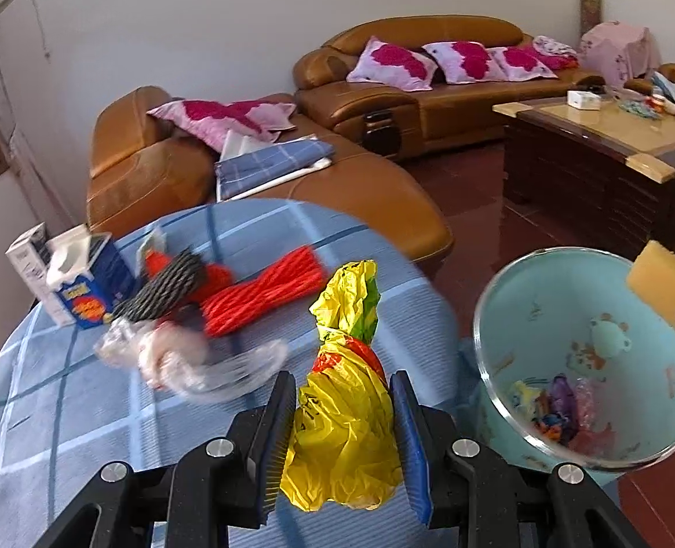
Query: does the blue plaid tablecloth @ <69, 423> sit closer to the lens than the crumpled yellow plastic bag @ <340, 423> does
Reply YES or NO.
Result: NO.
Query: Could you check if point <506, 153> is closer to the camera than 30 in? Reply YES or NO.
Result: NO.
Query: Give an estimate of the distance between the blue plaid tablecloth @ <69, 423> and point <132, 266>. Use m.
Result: Roughly 0.236 m in a straight line.
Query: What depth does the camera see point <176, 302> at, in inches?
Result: 11.5 in or so.
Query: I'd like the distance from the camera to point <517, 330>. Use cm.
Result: Point <517, 330> sits about 34.4 cm away.
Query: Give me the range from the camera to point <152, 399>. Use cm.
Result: I'd say 25.7 cm.
